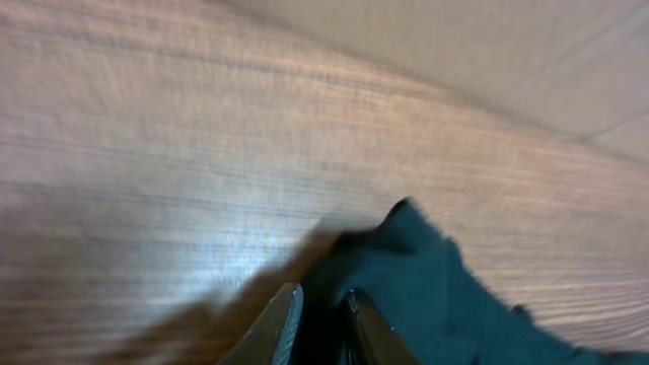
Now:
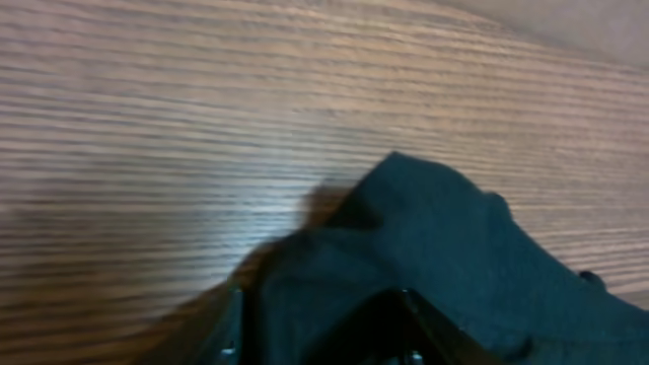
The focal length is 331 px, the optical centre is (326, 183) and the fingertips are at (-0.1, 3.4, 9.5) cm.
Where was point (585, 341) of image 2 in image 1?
[512, 360]
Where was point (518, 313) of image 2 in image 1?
[469, 337]
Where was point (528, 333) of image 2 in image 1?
[477, 353]
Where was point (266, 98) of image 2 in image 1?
[276, 150]
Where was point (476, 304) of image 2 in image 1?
[430, 325]
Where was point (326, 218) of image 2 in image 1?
[324, 252]
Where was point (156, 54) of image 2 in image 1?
[194, 113]
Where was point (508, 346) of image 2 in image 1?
[461, 361]
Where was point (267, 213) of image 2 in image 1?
[272, 243]
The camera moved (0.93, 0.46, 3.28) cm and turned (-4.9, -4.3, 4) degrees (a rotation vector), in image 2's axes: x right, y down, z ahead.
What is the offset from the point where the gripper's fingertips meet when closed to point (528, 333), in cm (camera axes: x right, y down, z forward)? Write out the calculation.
In image 1: (477, 353)
Lens distortion: small
With the camera's turn undone = (477, 353) rotated by (4.9, 4.3, -4) degrees = (512, 313)
Parallax in y = 313 - 333 = -20 px
Pixels from centre = 313 - 183 = 130 px
Depth = (focal length * move down - pixels from centre * move ahead) / parallax = (331 * 0.46 - 130 * 3.28) / (-20) = (152.26 - 426.4) / (-20) = -274.14 / (-20) = 13.7 cm
Right of the camera ≈ 8.5 cm
Down from the camera ≈ 6.3 cm
Offset = (right, down, depth) - fingertips = (8.5, 6.3, 13.7) - (-0.1, 3.4, 9.5) = (8.6, 2.9, 4.2) cm
Between the fingers? no
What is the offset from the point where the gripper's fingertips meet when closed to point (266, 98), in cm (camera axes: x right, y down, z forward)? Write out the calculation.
In image 1: (276, 150)
Lens distortion: small
With the camera's turn undone = (276, 150) rotated by (4.9, 4.3, -4) degrees = (298, 124)
Parallax in x = 298 - 266 = 32 px
Pixels from centre = 298 - 326 = -28 px
Depth = (focal length * move right - pixels from centre * move ahead) / parallax = (331 * 0.93 - (-28) * 3.28) / 32 = (307.83 - (-91.84)) / 32 = 399.67 / 32 = 12.5 cm
Right of the camera = (x - centre x) * depth / focal length = (266 - 326) * 12.5 / 331 = -2.3 cm
Down from the camera = (y - centre y) * depth / focal length = (98 - 183) * 12.5 / 331 = -3.2 cm
Offset = (right, down, depth) - fingertips = (-2.3, -3.2, 12.5) - (-0.1, 3.4, 9.5) = (-2.2, -6.6, 3.0) cm
Between the fingers? no
